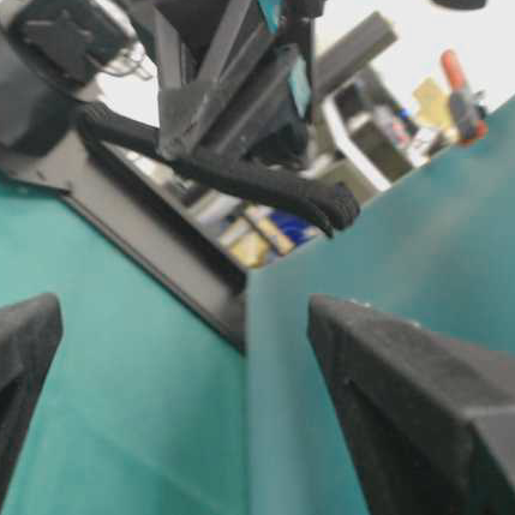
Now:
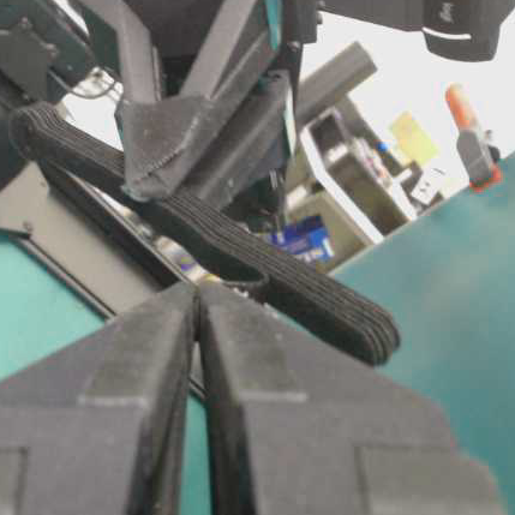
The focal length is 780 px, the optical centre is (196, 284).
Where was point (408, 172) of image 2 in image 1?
[428, 137]
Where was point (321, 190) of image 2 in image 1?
[343, 158]
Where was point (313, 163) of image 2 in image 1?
[336, 132]
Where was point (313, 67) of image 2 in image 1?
[333, 38]
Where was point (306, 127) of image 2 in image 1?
[329, 97]
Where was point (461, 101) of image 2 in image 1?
[454, 65]
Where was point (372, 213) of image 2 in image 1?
[392, 176]
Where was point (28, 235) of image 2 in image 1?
[70, 192]
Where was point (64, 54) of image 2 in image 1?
[97, 38]
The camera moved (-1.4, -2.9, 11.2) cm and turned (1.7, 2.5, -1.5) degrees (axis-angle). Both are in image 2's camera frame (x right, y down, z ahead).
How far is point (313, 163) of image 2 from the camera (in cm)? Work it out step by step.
In image 1: (336, 132)
Lens distortion: small
Corrected for the turn = (336, 132) rotated by (-1.7, -2.5, 1.5) degrees = (304, 160)
Shift in x = 304 − 313 = -9 px, too small to triangulate
Depth by eye ≈ 254.6 cm
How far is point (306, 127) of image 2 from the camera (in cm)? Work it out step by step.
In image 1: (329, 97)
Lens distortion: small
Corrected for the turn = (329, 97) rotated by (-1.7, -2.5, 1.5) degrees = (298, 125)
Shift in x = 298 − 306 = -8 px, too small to triangulate
Depth by eye ≈ 278.6 cm
